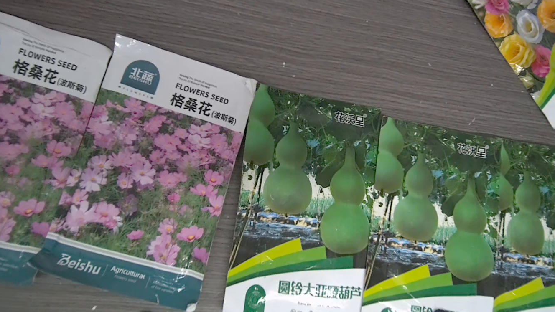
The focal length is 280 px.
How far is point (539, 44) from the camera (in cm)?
27.2
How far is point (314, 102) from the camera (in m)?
0.235
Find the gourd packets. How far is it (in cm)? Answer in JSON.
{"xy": [304, 211], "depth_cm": 22.3}
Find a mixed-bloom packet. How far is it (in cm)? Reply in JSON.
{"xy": [533, 24], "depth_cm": 27.5}
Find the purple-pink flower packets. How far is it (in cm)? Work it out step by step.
Location: (156, 171)
Edges: (76, 152), (225, 193)
Size in pixels = sqrt((225 - 76)**2 + (193 - 152)**2) = 155 px
True size ~ 11.0 cm
Depth = focal length * true size / size in pixels = 280 * 11.0 / 155 = 19.9 cm
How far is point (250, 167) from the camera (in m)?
0.221
